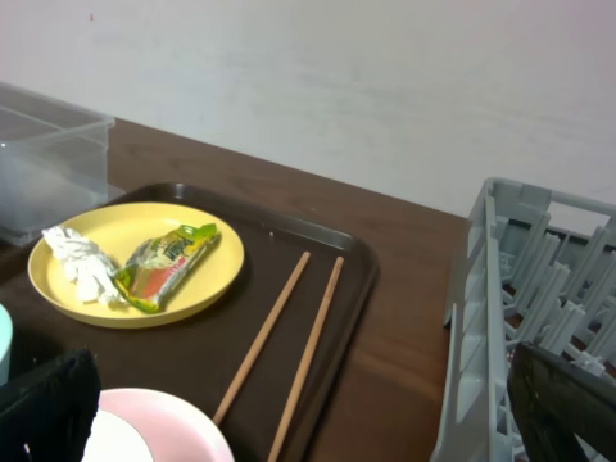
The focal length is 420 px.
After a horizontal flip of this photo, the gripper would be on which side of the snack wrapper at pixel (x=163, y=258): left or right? left
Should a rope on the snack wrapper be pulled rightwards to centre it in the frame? yes
